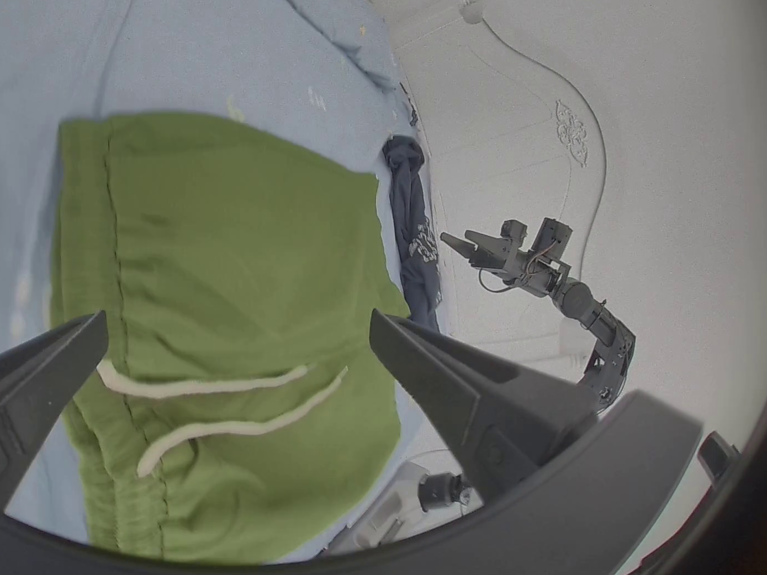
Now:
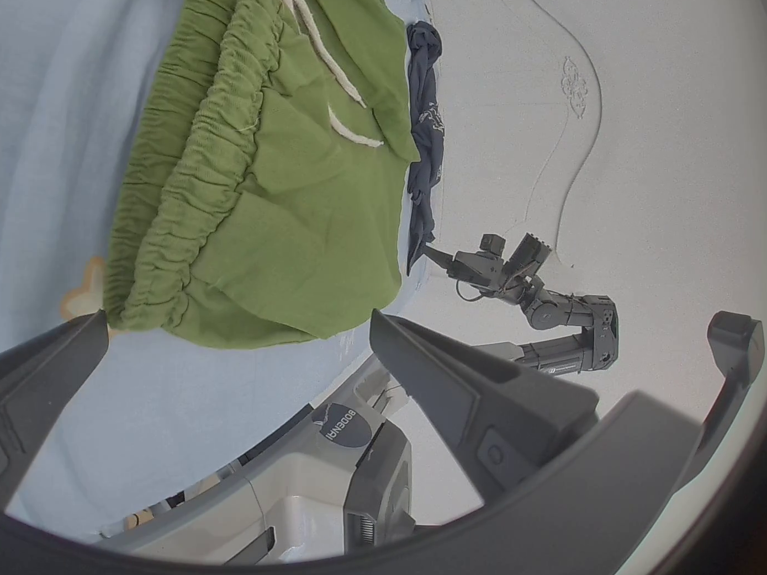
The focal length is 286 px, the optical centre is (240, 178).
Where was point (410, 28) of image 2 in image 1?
[385, 151]
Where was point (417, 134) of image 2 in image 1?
[408, 271]
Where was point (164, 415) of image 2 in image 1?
out of view
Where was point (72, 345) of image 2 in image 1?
on the gripper
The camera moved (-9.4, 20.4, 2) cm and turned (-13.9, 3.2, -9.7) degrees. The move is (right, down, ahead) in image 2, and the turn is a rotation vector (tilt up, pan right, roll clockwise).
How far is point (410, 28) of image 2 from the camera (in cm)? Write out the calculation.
Same point in image 1: (385, 151)
Lens distortion: too large to triangulate
Depth by eye ≈ 57.1 cm
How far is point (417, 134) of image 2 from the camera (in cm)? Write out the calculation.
Same point in image 1: (408, 271)
Lens distortion: too large to triangulate
Depth by eye ≈ 54.2 cm
